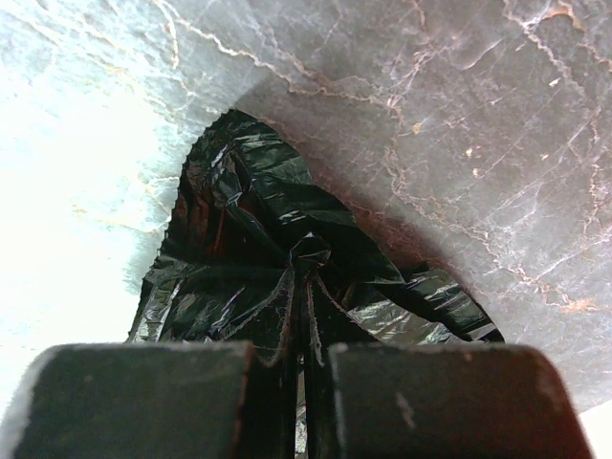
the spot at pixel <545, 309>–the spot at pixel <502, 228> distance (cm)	9.8
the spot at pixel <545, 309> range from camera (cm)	22.6
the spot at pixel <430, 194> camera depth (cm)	14.2
